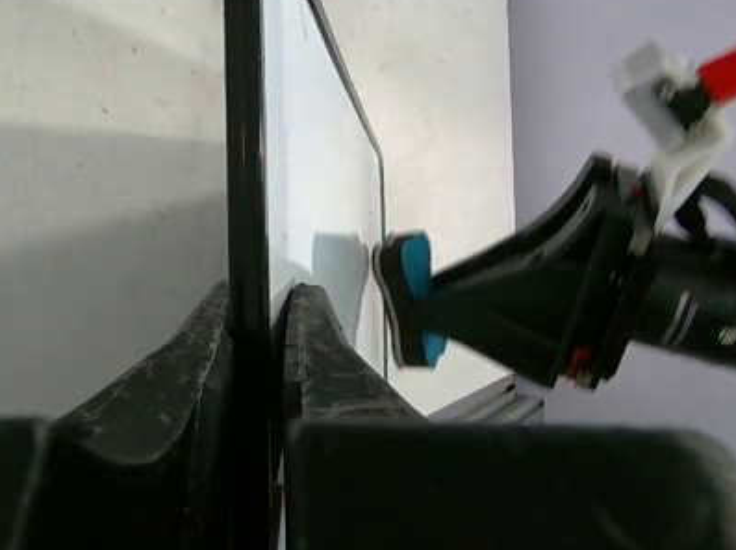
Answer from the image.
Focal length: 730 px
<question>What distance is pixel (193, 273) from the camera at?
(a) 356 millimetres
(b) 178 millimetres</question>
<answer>a</answer>
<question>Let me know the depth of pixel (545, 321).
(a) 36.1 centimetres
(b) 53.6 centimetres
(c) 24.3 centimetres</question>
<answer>a</answer>
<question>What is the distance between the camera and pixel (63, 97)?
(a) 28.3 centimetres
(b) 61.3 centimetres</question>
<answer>a</answer>
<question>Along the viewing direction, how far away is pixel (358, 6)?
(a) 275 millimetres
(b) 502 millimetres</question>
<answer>b</answer>
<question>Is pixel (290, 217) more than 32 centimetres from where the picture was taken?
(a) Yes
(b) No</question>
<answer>b</answer>
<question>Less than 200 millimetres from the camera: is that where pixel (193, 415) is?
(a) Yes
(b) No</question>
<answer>a</answer>
